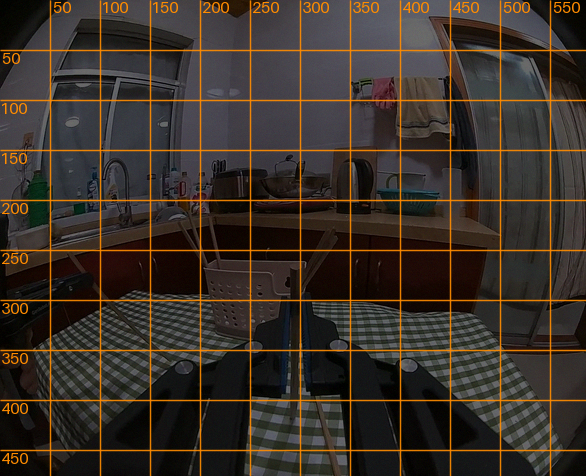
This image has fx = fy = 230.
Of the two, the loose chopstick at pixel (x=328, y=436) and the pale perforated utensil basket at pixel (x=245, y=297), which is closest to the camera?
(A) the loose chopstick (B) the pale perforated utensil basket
A
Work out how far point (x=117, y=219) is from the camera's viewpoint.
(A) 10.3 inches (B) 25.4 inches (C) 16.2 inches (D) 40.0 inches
D
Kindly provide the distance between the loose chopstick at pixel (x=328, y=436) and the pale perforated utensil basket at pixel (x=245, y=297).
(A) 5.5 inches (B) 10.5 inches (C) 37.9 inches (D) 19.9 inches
B
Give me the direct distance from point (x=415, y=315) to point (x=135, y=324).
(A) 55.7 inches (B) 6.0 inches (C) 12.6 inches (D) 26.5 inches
D
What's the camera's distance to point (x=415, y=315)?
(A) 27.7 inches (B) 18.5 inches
B
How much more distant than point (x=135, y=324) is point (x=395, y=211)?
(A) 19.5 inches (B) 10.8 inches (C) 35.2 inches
A
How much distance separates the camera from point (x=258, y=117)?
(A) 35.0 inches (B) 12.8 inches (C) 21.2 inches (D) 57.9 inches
D
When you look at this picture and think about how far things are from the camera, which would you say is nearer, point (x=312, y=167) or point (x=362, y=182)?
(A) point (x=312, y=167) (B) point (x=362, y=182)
B
